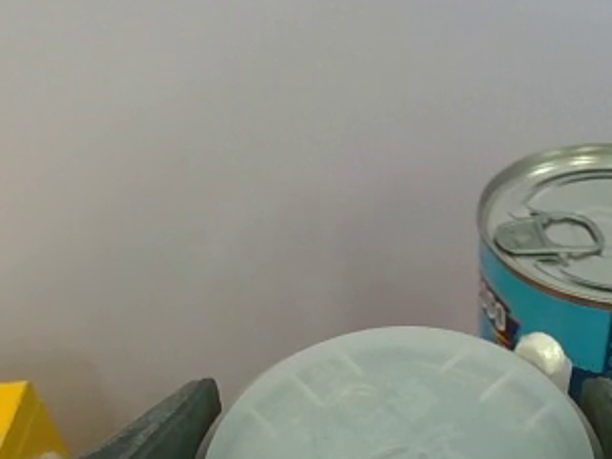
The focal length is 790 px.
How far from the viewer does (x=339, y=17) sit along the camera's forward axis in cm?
35.2

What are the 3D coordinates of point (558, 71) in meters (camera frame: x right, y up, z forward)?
(0.124, 0.077, 0.379)

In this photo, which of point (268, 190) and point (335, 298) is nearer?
point (268, 190)

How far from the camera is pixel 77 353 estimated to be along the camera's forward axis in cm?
43.4

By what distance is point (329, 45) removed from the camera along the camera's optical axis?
359mm

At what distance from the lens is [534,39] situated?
36.7cm

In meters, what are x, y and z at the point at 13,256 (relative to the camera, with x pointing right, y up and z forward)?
(-0.139, -0.014, 0.399)

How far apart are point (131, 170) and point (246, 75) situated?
0.232 ft

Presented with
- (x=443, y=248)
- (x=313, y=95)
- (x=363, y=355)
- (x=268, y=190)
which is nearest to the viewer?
(x=363, y=355)

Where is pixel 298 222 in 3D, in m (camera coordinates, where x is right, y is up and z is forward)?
(-0.003, 0.003, 0.408)

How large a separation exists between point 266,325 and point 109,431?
114mm

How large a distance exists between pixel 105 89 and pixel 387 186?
0.458 feet

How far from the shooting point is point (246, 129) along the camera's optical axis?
1.236ft

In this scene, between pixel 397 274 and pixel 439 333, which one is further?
pixel 397 274

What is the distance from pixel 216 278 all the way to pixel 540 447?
0.313 metres

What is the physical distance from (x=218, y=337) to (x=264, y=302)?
0.033 meters

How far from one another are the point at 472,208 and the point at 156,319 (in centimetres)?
17.8

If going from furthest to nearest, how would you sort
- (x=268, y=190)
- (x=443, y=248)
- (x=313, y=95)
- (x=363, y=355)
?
1. (x=443, y=248)
2. (x=268, y=190)
3. (x=313, y=95)
4. (x=363, y=355)

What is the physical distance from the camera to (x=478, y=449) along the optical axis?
0.388 ft

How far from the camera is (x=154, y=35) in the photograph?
1.145 ft

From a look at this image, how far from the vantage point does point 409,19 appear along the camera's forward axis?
356 mm

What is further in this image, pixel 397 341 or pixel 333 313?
pixel 333 313

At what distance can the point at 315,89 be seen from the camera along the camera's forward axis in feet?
1.212
